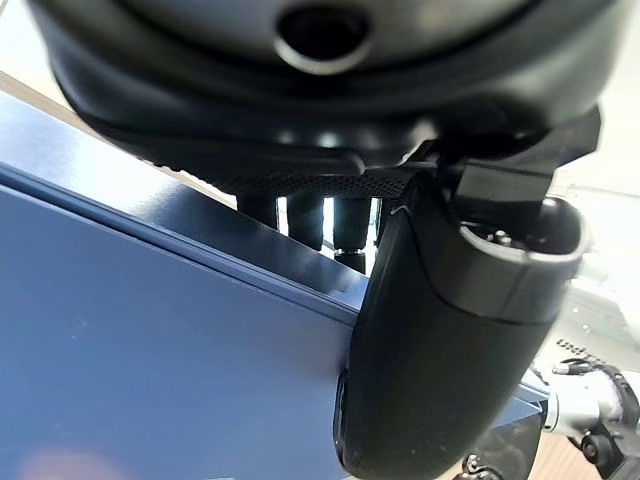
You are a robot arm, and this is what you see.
Operator: Now find how far the surface at (431, 103) is from the surface at (230, 316).
Robot: 0.070 m
Operator: Camera distance of the surface at (174, 335)?
Robot: 0.085 m
Operator: What's the distance to the surface at (230, 316) from the camera position?
Robot: 0.083 m
Operator: Find the depth of the surface at (184, 457).
Robot: 0.113 m
Operator: Which is the more faraway one, the surface at (242, 166) or the surface at (36, 364)?
Robot: The surface at (36, 364)
Operator: What distance is the surface at (431, 103) from the camera at?
Robot: 0.050 m
